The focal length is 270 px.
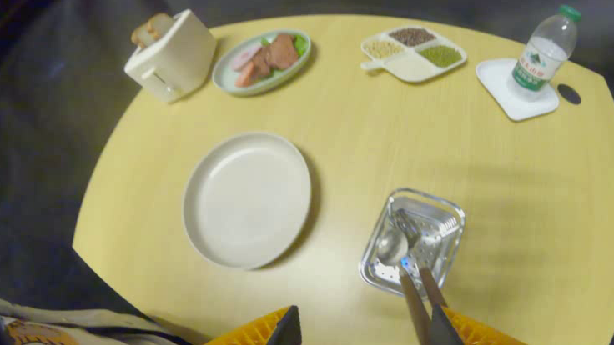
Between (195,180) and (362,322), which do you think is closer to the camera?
(362,322)

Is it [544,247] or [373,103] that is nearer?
[544,247]

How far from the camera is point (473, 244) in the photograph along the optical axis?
0.286m

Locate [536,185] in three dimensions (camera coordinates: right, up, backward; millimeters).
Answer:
(321, -8, -288)

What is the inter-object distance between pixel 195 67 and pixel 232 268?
490 millimetres

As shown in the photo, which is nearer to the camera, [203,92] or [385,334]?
[385,334]

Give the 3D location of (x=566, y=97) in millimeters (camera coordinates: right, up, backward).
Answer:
(467, 200, -326)

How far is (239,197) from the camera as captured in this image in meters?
0.405

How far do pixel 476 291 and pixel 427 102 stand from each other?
329mm

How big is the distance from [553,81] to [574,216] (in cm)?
32.1

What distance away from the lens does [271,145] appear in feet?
1.357

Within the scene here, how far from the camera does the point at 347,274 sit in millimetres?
318

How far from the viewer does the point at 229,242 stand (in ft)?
1.244

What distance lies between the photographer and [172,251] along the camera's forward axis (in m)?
0.412

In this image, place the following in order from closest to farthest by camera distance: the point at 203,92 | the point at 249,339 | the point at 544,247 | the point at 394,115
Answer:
the point at 249,339, the point at 544,247, the point at 394,115, the point at 203,92

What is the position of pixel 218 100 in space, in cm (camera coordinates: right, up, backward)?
(-18.8, 17.2, -52.7)

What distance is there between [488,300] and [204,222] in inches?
16.71

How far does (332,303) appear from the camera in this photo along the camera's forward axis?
0.307 metres

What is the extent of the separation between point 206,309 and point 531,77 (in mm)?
638

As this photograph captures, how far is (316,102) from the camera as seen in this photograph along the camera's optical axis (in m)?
0.448

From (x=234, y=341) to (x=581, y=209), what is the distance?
46.5 centimetres

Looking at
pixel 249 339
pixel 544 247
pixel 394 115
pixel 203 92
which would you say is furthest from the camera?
pixel 203 92

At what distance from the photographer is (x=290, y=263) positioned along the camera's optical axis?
0.345m
